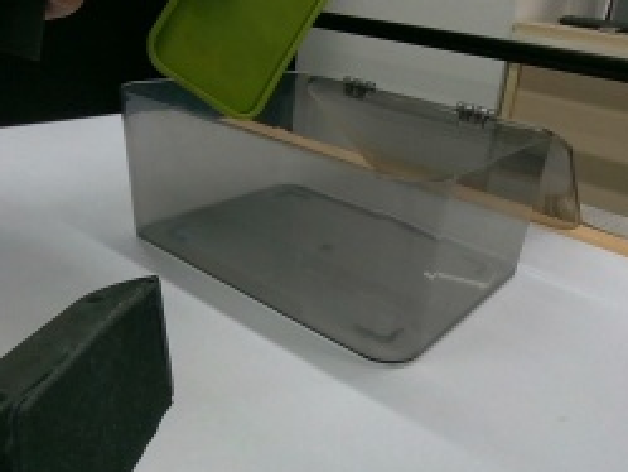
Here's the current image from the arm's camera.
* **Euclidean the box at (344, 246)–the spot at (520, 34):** 135.0 cm
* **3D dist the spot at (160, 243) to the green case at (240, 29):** 14.4 cm
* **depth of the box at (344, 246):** 26.1 cm
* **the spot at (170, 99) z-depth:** 38.3 cm
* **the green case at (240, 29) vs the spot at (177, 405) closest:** the spot at (177, 405)
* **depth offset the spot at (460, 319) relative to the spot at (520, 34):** -108.4 cm
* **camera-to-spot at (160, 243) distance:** 36.9 cm
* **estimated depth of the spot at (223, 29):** 34.3 cm
